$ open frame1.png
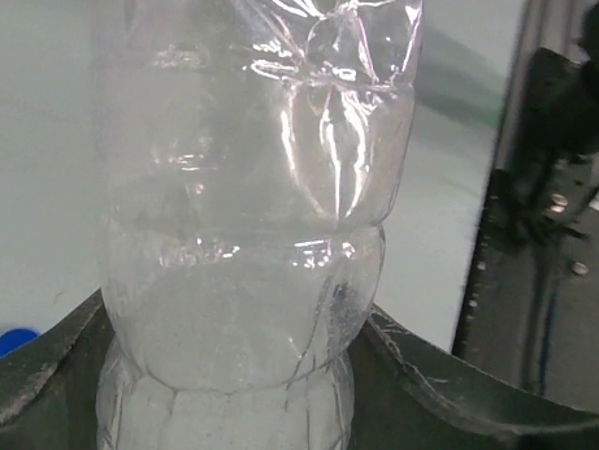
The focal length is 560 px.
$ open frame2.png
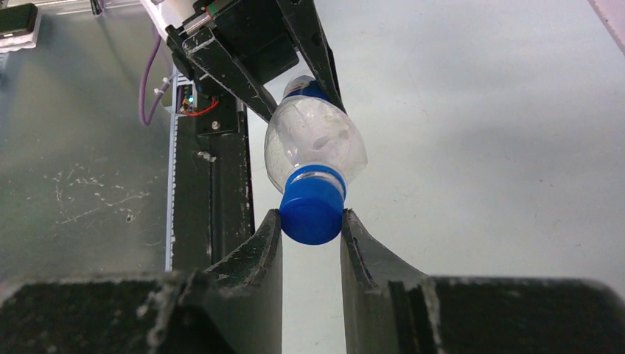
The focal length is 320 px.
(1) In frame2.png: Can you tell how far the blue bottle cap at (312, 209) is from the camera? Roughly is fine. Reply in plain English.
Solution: The blue bottle cap at (312, 209) is at a depth of 14 cm.
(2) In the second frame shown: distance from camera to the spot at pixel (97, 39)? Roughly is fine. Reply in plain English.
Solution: Judging by eye, the spot at pixel (97, 39) is 64 cm from the camera.
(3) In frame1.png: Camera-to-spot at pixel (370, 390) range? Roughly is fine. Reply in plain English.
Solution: The camera sees the spot at pixel (370, 390) at a depth of 10 cm.
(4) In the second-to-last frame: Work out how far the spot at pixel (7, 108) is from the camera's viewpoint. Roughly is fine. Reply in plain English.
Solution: The distance between the lens and the spot at pixel (7, 108) is 37 cm.
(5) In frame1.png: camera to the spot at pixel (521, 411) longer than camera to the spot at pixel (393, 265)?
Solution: No.
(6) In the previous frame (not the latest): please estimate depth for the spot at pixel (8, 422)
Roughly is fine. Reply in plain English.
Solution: Looking through the camera, the spot at pixel (8, 422) is about 6 cm away.
